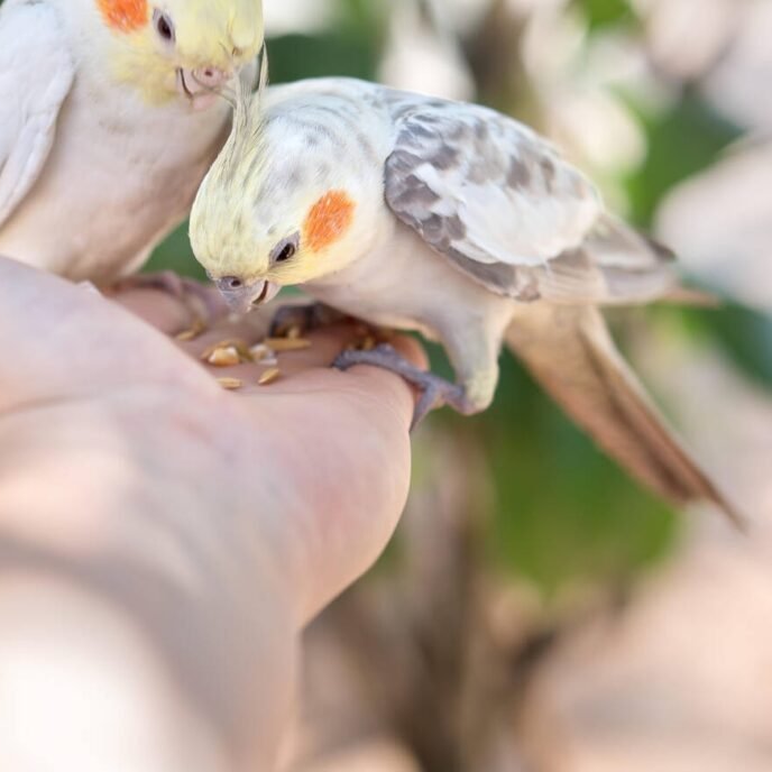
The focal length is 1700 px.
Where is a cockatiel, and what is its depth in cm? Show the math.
Position in the image: (442, 253)
Opposite edges: (236, 129), (736, 515)
Size in pixels = sqrt((736 - 236)^2 + (515 - 129)^2) = 632 px
Actual size: about 18.5 cm
Depth = focal length * actual size / size in pixels = 1700 * 18.5 / 632 = 49.8 cm
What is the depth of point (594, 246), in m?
0.536
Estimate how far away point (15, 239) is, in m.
0.509
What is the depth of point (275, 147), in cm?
44.9
